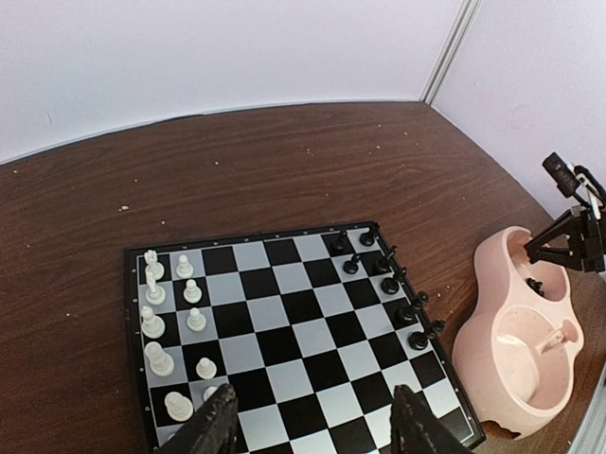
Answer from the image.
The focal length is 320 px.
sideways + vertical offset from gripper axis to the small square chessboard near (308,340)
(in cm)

Left: 0.6 centimeters, then down: 10.4 centimeters.

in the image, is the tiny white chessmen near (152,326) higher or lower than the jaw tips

Higher.

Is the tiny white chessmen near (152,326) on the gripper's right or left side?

Left.

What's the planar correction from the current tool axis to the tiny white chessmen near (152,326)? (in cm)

Left: 12.9 centimeters, then down: 7.2 centimeters.

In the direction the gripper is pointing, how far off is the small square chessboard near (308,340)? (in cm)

About 14.1 centimeters.

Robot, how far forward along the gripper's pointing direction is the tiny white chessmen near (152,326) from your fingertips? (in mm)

About 112 millimeters.

